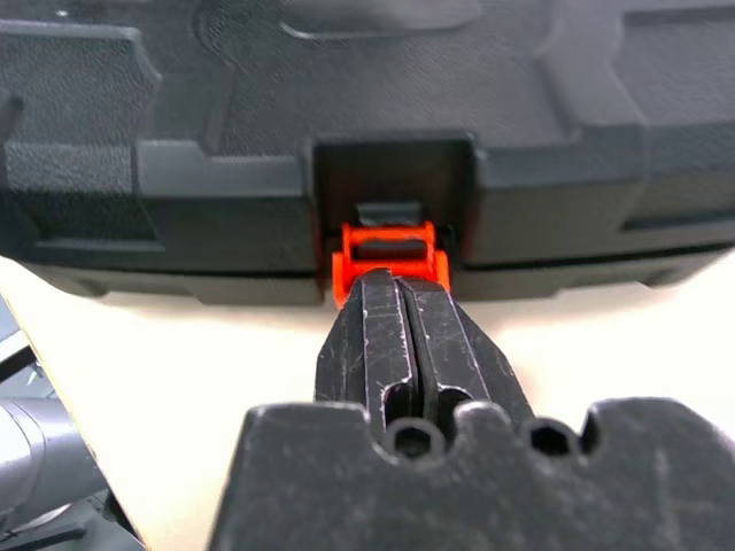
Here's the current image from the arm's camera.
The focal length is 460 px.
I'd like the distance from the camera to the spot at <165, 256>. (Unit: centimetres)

I'd say 11.8 centimetres.

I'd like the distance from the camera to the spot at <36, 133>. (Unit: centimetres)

I'd say 10.1 centimetres.

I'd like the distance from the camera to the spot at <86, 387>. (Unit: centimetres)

I'd say 12.8 centimetres.

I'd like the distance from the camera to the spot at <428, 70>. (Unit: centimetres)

I'd say 11.0 centimetres.

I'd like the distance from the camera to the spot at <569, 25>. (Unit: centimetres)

I'd say 11.8 centimetres.

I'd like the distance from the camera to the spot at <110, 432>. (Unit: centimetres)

I'd say 12.2 centimetres.

